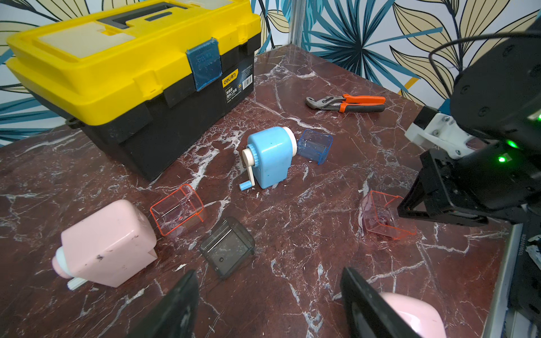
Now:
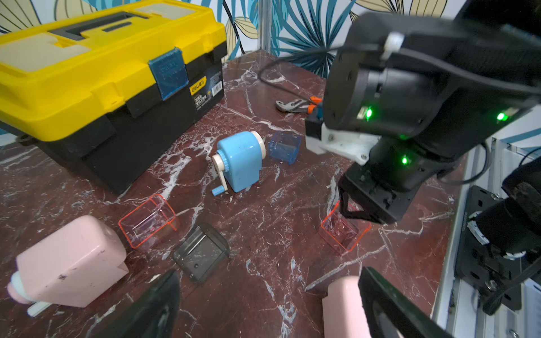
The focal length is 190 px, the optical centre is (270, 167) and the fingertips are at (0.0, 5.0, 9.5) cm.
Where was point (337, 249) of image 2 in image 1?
[370, 259]
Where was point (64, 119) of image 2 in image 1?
[108, 105]
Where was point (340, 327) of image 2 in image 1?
out of view
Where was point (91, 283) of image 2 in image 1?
[124, 265]
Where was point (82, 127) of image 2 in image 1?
[123, 113]
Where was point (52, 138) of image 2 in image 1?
[96, 122]
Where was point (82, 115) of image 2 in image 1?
[123, 102]
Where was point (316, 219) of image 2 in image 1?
[345, 224]
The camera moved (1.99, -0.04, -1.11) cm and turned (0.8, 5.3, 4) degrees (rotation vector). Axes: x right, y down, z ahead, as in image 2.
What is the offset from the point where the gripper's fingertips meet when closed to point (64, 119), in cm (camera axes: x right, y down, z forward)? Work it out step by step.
In image 1: (108, 105)
Lens distortion: small
Corrected for the turn = (108, 105) rotated by (-0.8, -5.3, -4) degrees = (71, 115)
Parallax in x = 71 - 64 = 7 px, too small to triangulate
Estimated depth: about 20.3 cm
Right of the camera: about -22.1 cm
Down from the camera: about -4.9 cm
Offset = (right, down, depth) - fingertips = (-22.1, -4.9, 20.3) - (0.0, 5.0, 9.5) = (-22.1, -9.9, 10.8) cm
Would the fingertips close on that exact spot? no
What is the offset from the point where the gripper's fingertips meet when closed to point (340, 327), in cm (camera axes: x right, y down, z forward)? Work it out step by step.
In image 1: out of view, so can't triangulate
Estimated depth: about 18.1 cm
Right of the camera: about 6.7 cm
Down from the camera: about 14.3 cm
Offset = (right, down, depth) - fingertips = (6.7, 14.3, 18.1) - (0.0, 5.0, 9.5) = (6.7, 9.3, 8.6) cm
Would the fingertips close on that exact spot? no
